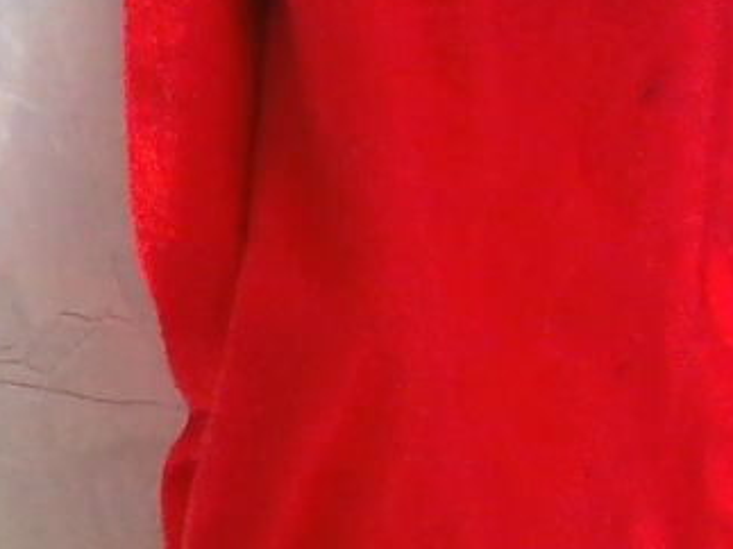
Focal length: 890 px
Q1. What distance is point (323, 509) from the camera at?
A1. 110 mm.

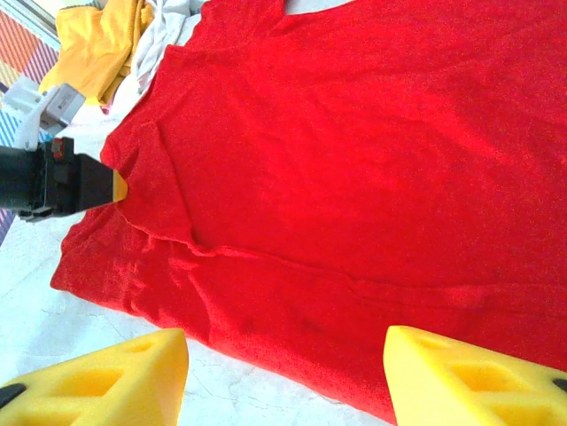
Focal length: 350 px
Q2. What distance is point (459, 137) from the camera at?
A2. 256 mm.

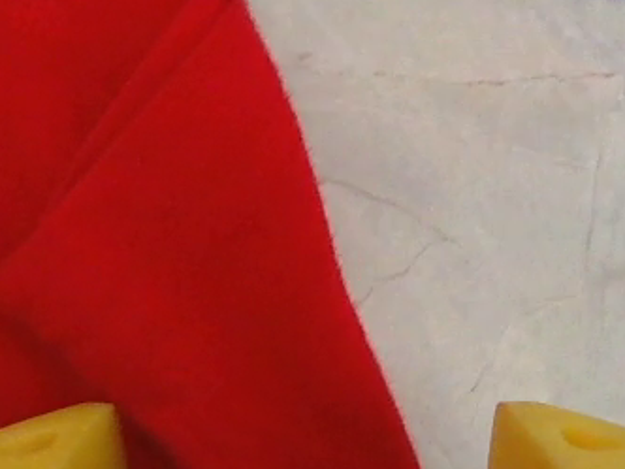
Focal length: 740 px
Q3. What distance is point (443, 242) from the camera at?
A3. 123 mm.

